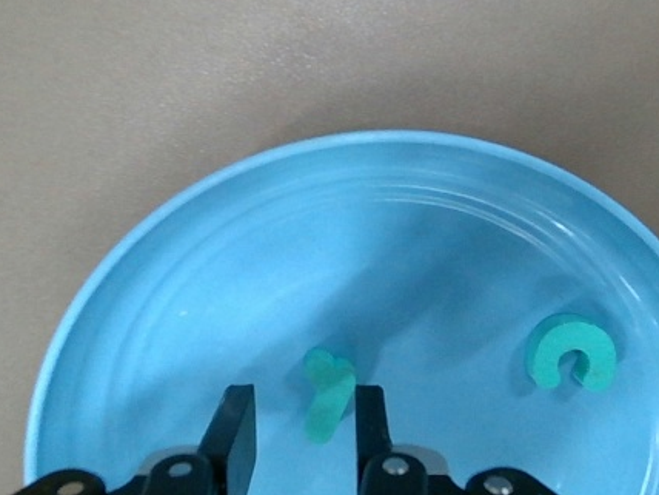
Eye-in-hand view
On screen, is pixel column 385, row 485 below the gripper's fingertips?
yes
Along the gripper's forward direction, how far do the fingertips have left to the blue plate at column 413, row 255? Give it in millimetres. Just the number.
14
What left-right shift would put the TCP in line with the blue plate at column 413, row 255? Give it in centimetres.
3.2 right
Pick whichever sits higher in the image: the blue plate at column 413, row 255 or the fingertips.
the blue plate at column 413, row 255
